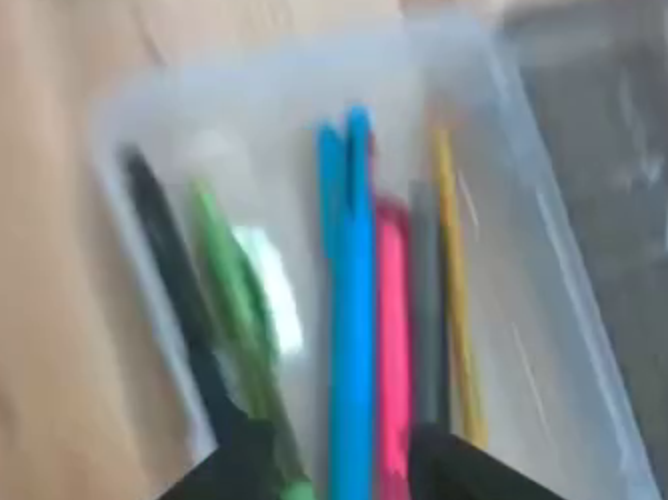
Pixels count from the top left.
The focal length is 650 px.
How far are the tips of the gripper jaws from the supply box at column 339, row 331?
About 4.0 in
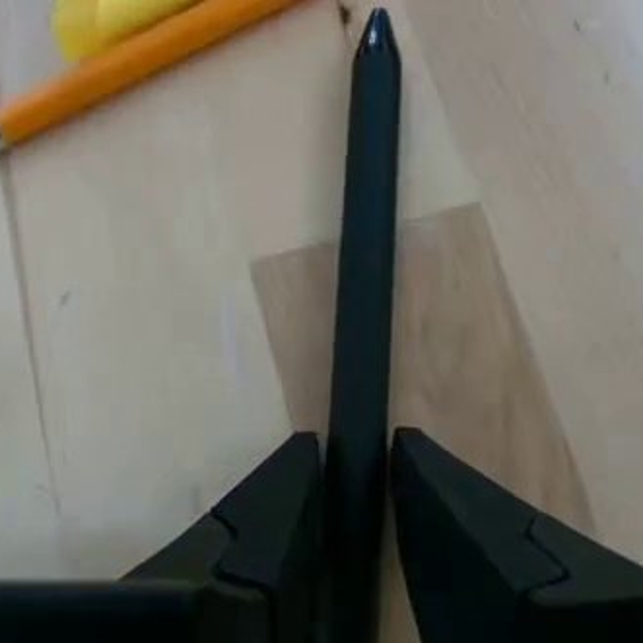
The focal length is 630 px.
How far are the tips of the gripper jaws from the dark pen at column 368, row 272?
About 1.3 in
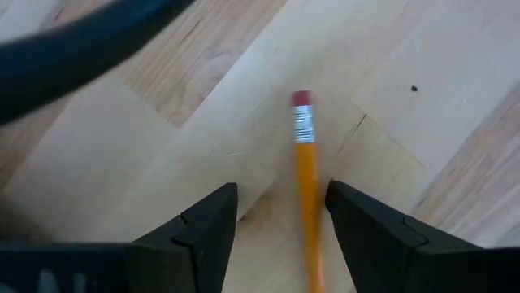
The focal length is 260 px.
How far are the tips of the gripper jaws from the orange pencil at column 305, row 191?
About 0.4 in
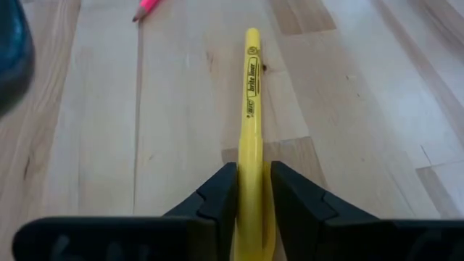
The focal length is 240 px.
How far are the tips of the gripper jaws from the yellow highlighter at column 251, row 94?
About 1.6 in
